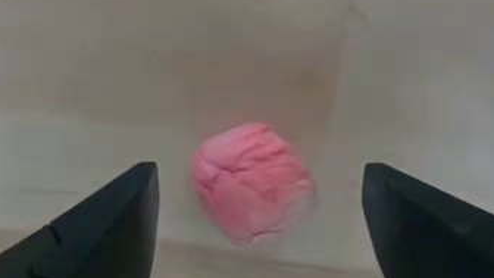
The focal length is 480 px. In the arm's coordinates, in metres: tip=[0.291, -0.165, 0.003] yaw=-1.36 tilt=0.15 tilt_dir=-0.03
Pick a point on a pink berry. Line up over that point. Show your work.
Pink berry: pixel (253, 181)
Spot straight below the gripper: (274, 183)
Offset right in the image ≈ -0.006 m
Offset up in the image ≈ 0.006 m
Image right, in the arm's axes = (cos(yaw), sin(yaw)) = (cos(-1.36), sin(-1.36)) = (0.209, -0.978)
Image up, in the arm's axes = (-sin(yaw), cos(yaw)) = (0.978, 0.209)
Move = offset right × image right + offset up × image up = -0.006 × (0.209, -0.978) + 0.006 × (0.978, 0.209) = (0.005, 0.007) m
New position = tip + move = (0.291, -0.165) + (0.005, 0.007) = (0.296, -0.158) m
Length of the move = √(0.005² + 0.007²) = 0.009 m
Lined up to begin with (within 0.02 m)? 0.009 < 0.02, so yes
